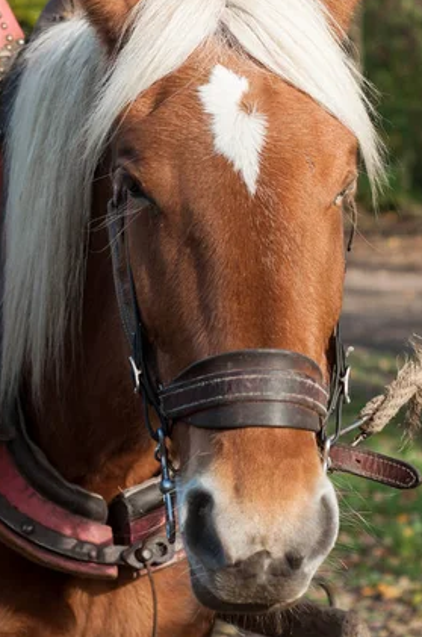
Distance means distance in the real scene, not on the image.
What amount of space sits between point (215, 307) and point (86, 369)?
59 cm

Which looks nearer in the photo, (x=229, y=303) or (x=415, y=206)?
(x=229, y=303)

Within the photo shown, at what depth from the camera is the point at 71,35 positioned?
2437mm

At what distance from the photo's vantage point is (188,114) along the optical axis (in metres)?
1.98

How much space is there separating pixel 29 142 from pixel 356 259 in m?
14.8

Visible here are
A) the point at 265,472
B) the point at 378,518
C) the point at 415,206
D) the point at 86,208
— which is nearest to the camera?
the point at 265,472

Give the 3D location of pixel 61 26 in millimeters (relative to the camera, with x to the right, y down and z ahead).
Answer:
(-333, -649, 2574)

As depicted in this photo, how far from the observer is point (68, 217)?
7.50 ft

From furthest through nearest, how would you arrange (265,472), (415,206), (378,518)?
(415,206), (378,518), (265,472)

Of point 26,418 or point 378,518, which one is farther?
point 378,518

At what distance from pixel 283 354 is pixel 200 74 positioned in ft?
1.78

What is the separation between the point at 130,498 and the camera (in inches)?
96.3

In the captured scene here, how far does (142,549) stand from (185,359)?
674 mm

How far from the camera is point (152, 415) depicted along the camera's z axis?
2.24 m

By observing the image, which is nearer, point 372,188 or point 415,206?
point 372,188

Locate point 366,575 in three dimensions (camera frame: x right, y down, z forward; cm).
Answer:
(72, 118, 537)

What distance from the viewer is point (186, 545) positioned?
72.4 inches

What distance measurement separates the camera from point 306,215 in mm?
1918

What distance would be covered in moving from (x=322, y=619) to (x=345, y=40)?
133cm

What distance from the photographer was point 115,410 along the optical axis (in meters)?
2.34

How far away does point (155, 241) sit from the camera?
6.35ft

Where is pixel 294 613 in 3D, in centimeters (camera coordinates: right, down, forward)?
(20, 70, 278)

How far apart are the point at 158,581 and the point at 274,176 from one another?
1063 millimetres
